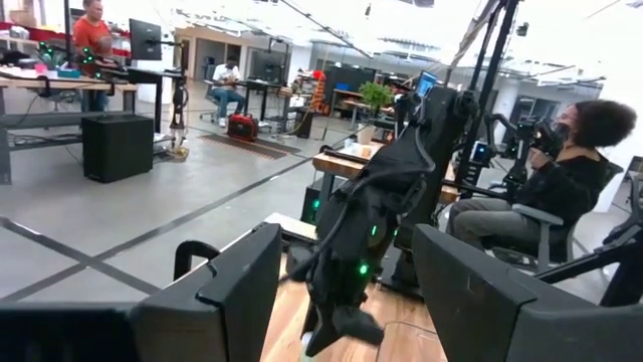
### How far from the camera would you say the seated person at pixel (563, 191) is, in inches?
61.6in

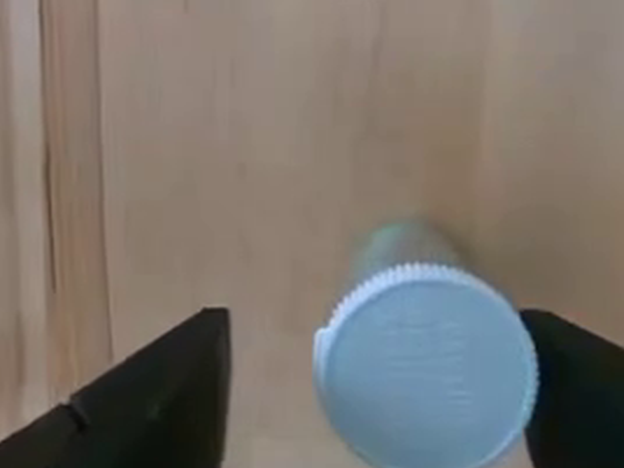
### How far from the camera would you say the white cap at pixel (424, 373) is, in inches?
3.2in

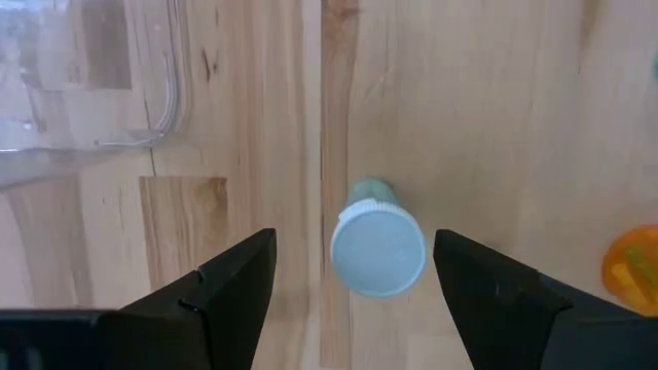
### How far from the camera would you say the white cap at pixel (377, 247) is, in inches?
4.0in

